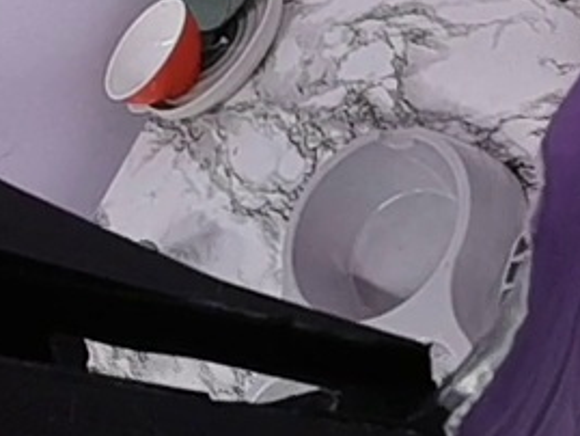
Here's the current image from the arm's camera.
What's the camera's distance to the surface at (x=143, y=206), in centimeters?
It's 72.0 cm away.

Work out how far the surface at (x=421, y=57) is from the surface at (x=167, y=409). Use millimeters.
509 mm

